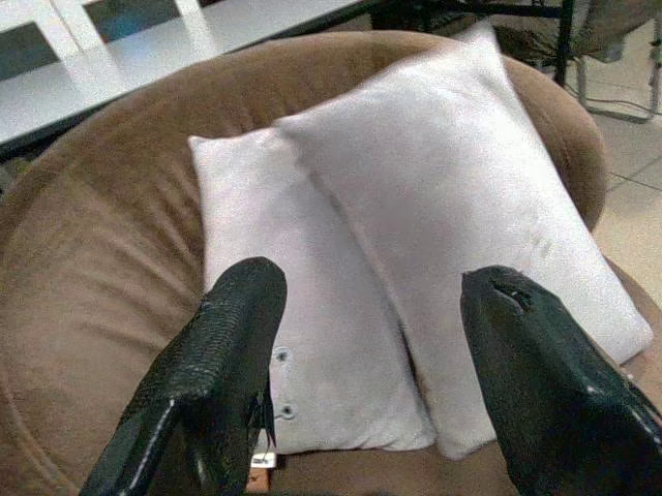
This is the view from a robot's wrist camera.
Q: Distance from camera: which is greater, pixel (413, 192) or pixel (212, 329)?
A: pixel (413, 192)
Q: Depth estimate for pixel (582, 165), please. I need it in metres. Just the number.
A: 0.587
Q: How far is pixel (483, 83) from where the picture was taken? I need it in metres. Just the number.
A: 0.501
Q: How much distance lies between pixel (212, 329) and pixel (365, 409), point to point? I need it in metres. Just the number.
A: 0.426
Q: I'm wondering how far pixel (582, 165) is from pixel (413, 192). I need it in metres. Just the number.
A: 0.289
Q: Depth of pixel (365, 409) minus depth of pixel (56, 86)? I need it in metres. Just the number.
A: -0.393
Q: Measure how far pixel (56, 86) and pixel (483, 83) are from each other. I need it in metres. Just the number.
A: 0.841
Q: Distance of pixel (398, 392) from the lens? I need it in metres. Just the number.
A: 0.476
